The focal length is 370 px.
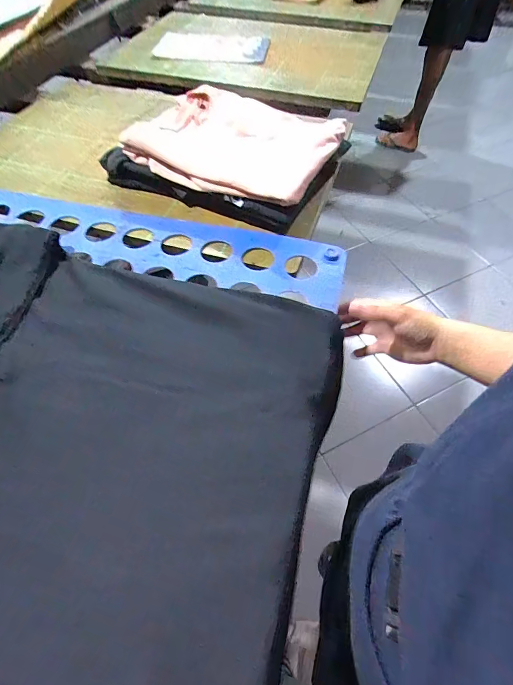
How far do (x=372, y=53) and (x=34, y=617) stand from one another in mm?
1145

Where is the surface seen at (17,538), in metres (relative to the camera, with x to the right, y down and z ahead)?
(-0.177, 0.145, 0.274)

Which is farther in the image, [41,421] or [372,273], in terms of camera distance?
[372,273]

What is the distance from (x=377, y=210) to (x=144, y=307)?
5.515ft

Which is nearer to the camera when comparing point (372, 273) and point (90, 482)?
point (90, 482)

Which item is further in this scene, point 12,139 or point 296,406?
point 12,139

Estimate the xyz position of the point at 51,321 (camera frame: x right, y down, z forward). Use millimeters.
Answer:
(-216, -22, 388)

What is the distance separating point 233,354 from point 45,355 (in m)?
0.185

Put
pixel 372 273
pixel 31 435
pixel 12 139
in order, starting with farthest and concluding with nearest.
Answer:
pixel 372 273 > pixel 12 139 > pixel 31 435

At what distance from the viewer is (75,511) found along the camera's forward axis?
0.929 feet

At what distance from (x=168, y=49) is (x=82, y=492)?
106.2 centimetres

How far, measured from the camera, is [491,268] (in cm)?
165.3

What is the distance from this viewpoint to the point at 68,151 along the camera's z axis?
603 mm

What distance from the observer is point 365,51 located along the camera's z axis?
866 mm

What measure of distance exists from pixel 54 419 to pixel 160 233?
267mm

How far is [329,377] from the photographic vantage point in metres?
0.360

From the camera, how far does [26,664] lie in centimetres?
23.3

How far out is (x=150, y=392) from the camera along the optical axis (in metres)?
0.346

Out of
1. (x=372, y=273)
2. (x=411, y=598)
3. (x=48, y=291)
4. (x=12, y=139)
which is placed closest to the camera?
(x=411, y=598)

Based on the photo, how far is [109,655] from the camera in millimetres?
238

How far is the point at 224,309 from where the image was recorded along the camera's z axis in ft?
1.313

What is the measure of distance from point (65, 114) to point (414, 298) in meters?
1.436

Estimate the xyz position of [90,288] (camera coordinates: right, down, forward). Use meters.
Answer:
(-0.188, -0.061, 0.417)
